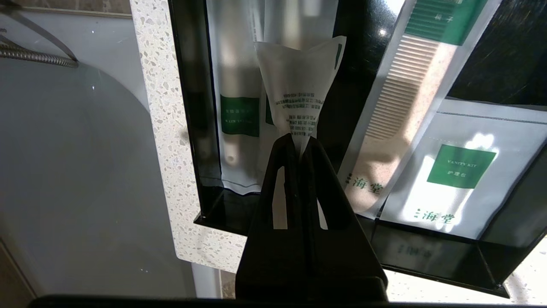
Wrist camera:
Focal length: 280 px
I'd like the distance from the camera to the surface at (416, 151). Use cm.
That's 17.1cm.
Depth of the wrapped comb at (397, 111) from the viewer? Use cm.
Roughly 16.2cm from the viewpoint.
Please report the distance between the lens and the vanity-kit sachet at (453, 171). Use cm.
It's 17.0cm away.
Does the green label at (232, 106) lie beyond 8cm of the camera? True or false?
True.
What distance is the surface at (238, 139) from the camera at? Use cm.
That's 19.7cm.
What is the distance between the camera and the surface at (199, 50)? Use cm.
Roughly 16.9cm from the viewpoint.
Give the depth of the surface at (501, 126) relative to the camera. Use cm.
Close to 15.1cm.
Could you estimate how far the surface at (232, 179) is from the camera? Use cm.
Around 22.1cm.
